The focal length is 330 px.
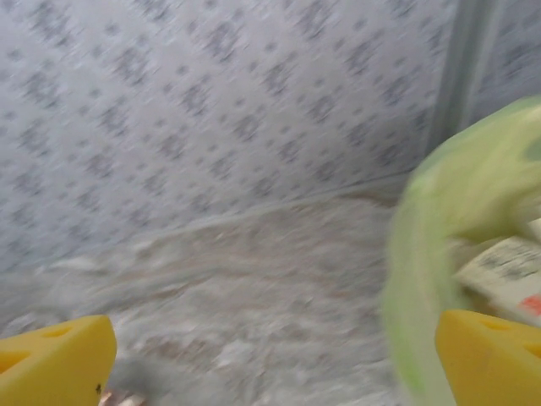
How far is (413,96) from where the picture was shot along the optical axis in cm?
50.6

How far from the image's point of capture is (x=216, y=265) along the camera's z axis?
54.6cm

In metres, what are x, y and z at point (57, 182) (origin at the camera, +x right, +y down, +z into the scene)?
(-0.334, -0.033, 0.512)

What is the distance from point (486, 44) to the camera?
16.48 inches

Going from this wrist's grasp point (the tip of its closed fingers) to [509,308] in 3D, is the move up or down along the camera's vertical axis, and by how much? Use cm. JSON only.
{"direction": "down", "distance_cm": 3.3}

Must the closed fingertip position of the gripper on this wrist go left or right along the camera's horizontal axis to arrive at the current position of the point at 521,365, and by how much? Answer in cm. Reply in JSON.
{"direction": "right", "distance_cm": 4.7}

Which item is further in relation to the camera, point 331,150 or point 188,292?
point 331,150

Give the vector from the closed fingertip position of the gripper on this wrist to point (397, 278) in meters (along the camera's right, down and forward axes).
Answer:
(0.065, 0.004, 0.079)

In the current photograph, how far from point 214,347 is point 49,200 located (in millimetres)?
358

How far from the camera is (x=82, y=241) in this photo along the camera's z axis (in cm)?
61.8

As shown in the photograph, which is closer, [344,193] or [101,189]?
[101,189]

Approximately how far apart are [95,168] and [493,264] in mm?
518

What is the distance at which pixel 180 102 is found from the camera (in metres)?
0.450

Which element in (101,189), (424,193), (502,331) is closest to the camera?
(502,331)

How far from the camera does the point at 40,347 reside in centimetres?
7.1

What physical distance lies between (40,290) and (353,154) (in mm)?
600

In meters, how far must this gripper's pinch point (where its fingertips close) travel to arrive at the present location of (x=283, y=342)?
0.385

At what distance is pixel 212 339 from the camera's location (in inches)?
18.37

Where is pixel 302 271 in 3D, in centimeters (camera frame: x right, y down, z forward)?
(4.7, 10.6, 51.1)

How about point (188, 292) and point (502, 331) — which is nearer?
point (502, 331)

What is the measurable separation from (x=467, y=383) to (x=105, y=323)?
0.314 ft

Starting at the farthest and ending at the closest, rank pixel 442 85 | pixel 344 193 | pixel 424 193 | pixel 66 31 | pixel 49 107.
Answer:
pixel 344 193 → pixel 442 85 → pixel 49 107 → pixel 66 31 → pixel 424 193

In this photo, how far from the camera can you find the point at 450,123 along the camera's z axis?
0.524 meters

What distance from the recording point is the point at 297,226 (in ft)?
1.866

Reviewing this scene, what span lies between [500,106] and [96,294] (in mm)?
667

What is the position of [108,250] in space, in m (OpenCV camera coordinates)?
(-0.302, 0.088, 0.609)

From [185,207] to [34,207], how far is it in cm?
24.3
